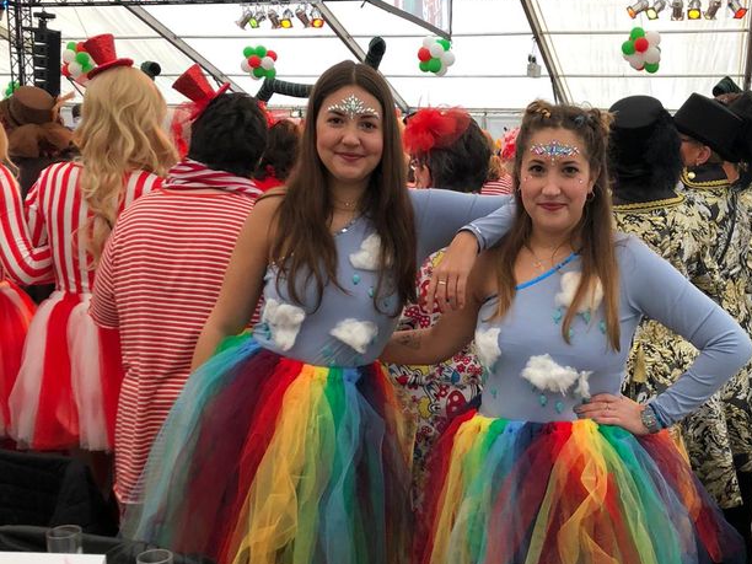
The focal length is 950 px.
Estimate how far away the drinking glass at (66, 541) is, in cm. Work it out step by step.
Endpoints: (46, 539), (83, 539)
Actual size ≈ 6.2 cm
Size in pixels = 83 − 46 = 37 px
Depth = focal length × actual size ÷ size in pixels = 950 × 6.2 ÷ 37 = 159.2 cm
